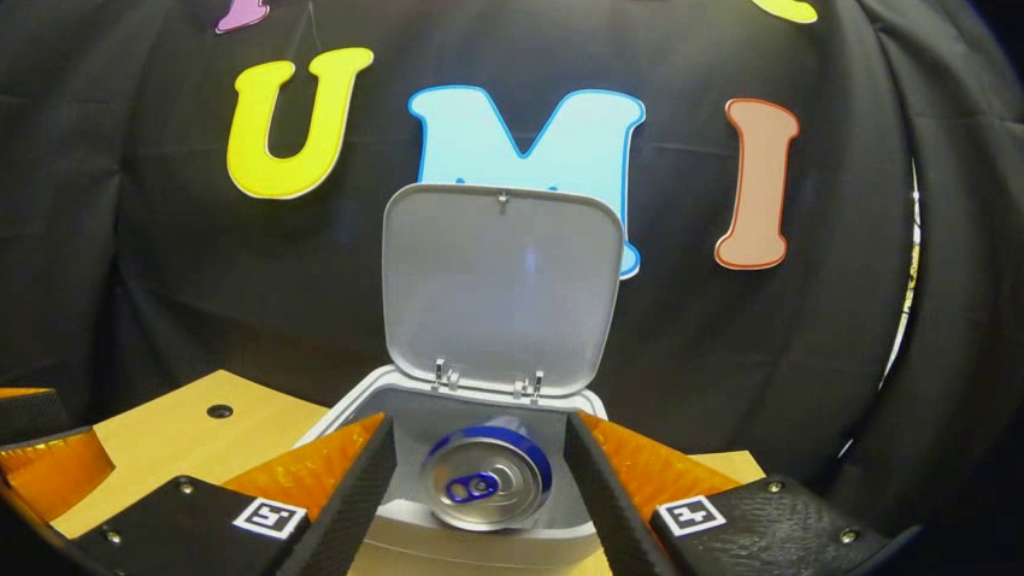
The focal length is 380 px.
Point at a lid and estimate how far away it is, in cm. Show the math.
Location: (500, 266)
Endpoints: (384, 280), (613, 299)
Apparent size = sqrt((613 - 384)^2 + (299 - 280)^2) = 230 px
True size ≈ 17.9 cm
Depth = focal length * true size / apparent size = 380 * 17.9 / 230 = 29.6 cm
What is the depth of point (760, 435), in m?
0.516
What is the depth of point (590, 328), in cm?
28.4
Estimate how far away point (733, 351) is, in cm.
50.8
